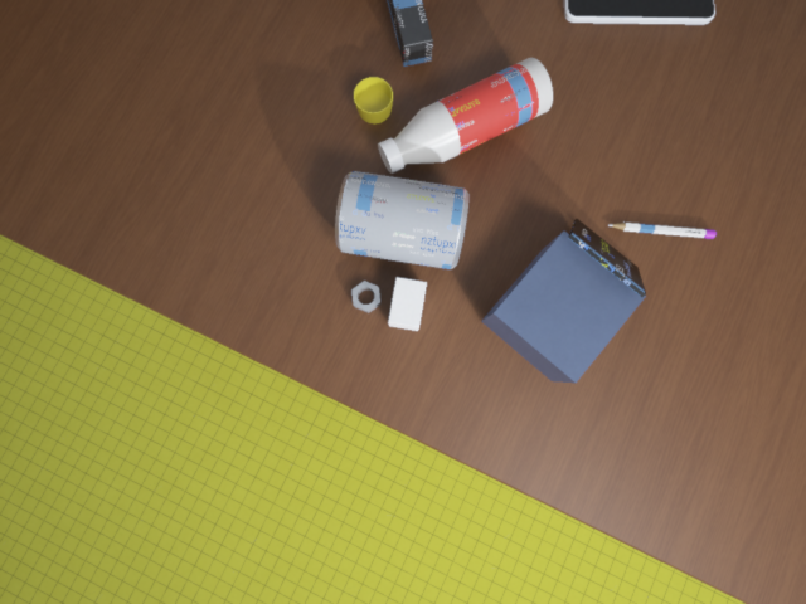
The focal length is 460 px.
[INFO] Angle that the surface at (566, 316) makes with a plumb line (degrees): 90
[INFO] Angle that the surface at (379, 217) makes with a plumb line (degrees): 72
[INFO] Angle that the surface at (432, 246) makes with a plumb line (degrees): 44
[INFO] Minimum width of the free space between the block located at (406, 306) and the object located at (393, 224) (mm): 16
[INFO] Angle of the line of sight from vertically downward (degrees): 8
